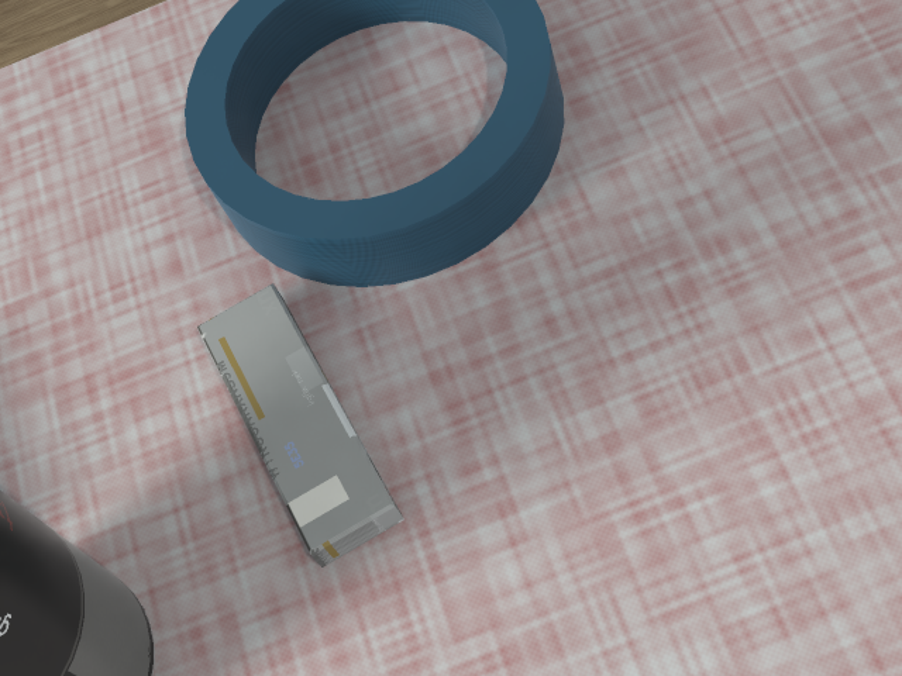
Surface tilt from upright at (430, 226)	1°
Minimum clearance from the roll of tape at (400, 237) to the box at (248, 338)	8 millimeters
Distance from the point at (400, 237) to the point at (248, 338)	46 millimeters
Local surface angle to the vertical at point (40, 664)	0°
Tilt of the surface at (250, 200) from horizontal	0°
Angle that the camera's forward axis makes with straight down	30°
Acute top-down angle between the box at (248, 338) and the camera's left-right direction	62°
